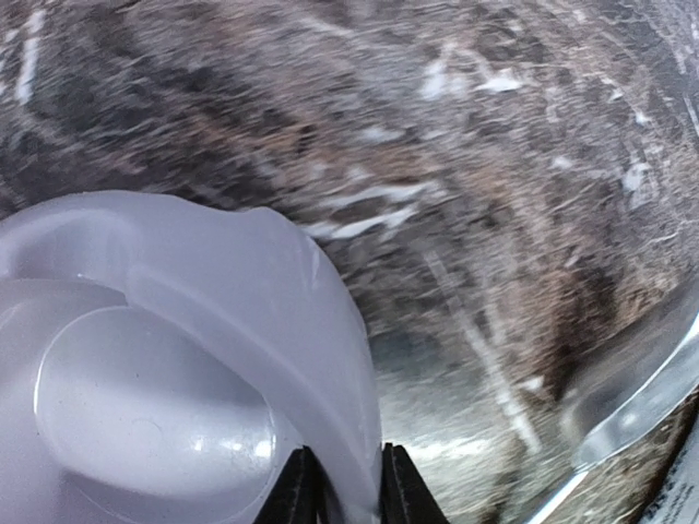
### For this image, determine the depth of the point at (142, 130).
About 0.101 meters.

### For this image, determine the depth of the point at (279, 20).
About 0.105 meters.

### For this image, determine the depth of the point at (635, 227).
About 0.145 meters.

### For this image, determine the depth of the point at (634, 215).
About 0.144 meters.

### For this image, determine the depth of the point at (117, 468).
About 0.108 meters.

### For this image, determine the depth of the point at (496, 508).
About 0.149 meters.

